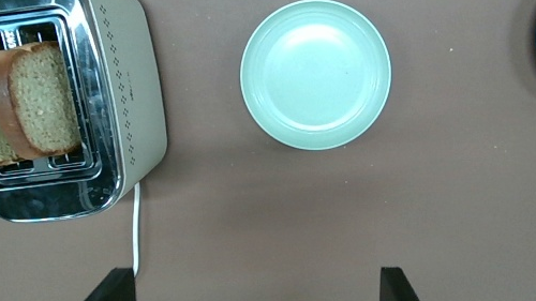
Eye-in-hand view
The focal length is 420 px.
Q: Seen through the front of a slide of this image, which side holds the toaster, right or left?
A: Left.
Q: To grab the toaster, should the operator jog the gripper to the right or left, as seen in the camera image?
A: Left.
